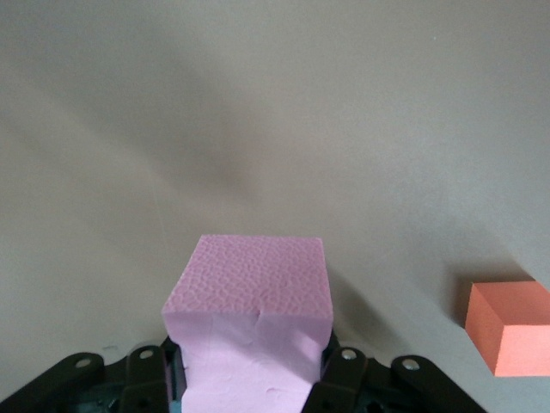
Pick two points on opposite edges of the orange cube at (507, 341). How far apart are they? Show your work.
Real span ≈ 8.5 cm
Edge pixels: (507, 282), (507, 376)
Apparent span = 376 - 282 = 94 px
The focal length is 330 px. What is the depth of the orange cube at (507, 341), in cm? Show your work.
Distance = focal length × real span / apparent span = 330 × 8.5 / 94 = 29.8 cm
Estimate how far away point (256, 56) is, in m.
0.26
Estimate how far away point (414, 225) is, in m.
0.31
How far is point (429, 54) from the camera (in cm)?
25.5
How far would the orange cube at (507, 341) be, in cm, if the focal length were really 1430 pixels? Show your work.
Distance = focal length × real span / apparent span = 1430 × 8.5 / 94 = 129.3 cm
